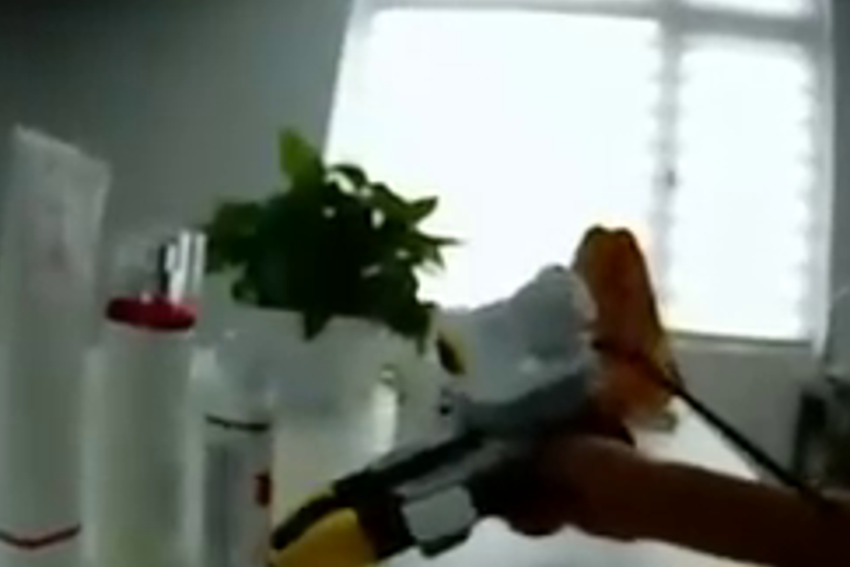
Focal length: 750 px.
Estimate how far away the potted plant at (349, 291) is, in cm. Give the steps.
Real size ≈ 32.1 cm
Endpoints: (248, 200), (417, 353)
Size in the image = √((417 - 248)² + (353 - 200)²) = 228 px
Depth = focal length × real size / size in the image = 750 × 32.1 / 228 = 105.6 cm
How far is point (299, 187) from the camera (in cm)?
100.4
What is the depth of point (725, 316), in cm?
235.1
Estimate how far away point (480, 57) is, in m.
2.583
